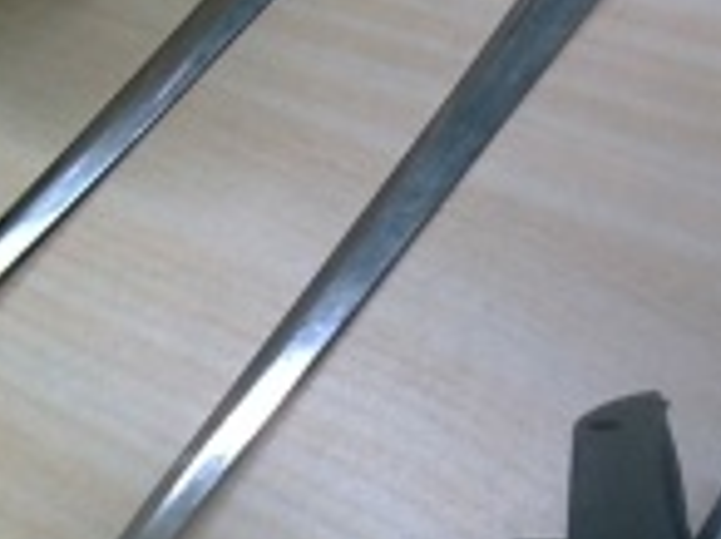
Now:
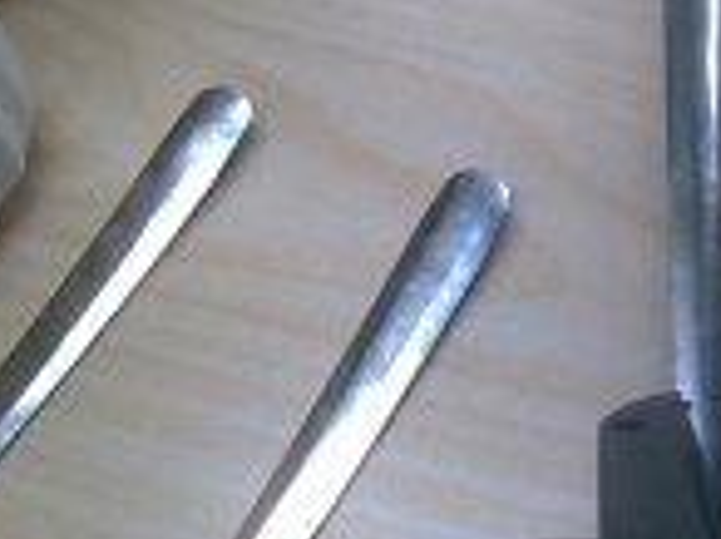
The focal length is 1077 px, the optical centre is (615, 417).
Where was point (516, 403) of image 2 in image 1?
[671, 45]
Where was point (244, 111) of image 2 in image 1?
out of view
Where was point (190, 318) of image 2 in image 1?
out of view
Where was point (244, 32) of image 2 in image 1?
out of view
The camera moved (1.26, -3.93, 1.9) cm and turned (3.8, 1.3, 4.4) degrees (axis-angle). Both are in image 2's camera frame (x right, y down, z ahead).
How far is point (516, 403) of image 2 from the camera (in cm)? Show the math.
Same point in image 1: (671, 45)
Lens distortion: small
Corrected for the turn = (671, 45) rotated by (-3.8, -1.3, -4.4) degrees = (620, 121)
Disparity in y = 121 - 403 = -282 px
Pixels from centre = 121 - 417 = -296 px
Depth = (focal length * move down - pixels from centre * move ahead) / disparity = (1077 * (-3.93) - (-296) * 1.9) / (-282) = (-4232.61 - (-562.4)) / (-282) = -3670.21 / (-282) = 13.0 cm
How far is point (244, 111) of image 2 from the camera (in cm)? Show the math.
Same point in image 1: out of view, so can't triangulate
Depth by eye ~ 15.4 cm
